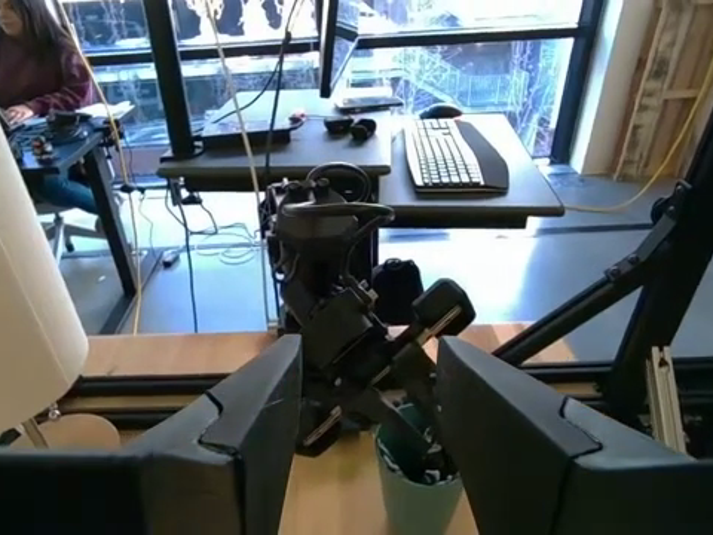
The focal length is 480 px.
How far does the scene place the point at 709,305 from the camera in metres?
2.128

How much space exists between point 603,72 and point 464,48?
84.6cm

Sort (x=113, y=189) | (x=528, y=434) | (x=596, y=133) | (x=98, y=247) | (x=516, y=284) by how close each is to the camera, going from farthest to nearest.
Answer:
(x=596, y=133)
(x=98, y=247)
(x=516, y=284)
(x=113, y=189)
(x=528, y=434)

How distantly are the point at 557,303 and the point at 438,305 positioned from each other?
1.938 m

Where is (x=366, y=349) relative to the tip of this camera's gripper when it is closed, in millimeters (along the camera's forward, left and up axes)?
(261, -4, -43)

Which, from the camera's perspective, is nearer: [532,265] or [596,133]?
[532,265]

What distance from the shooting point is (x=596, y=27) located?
3.041 metres

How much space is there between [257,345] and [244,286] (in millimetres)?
1636

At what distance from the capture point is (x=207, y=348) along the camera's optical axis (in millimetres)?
682

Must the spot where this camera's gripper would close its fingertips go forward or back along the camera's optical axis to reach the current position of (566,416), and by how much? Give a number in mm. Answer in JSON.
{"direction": "back", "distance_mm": 40}

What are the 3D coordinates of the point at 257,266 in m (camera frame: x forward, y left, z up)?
(2.420, 0.507, 0.003)

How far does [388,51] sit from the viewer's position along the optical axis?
3117 mm

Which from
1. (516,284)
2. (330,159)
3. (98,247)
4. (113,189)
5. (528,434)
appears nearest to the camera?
(528,434)

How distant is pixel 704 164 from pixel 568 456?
469 mm

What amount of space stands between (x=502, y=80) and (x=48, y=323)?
340.7 cm

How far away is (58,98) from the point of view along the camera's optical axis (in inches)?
79.16

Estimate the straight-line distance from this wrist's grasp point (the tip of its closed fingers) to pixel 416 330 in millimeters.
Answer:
274

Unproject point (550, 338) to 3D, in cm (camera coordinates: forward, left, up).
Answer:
(51.4, -20.1, -7.4)

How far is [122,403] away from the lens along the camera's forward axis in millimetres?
593

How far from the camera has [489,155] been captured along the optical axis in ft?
3.621

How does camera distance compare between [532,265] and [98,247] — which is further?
[98,247]

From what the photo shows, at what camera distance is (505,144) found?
1.186 m

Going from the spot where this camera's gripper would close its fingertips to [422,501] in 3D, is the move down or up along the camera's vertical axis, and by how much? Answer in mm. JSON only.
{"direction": "down", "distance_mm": 171}

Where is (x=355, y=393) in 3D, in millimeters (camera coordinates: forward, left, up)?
(367, 1, -96)

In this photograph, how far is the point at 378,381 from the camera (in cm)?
38.1

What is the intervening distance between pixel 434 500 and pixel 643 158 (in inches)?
133.02
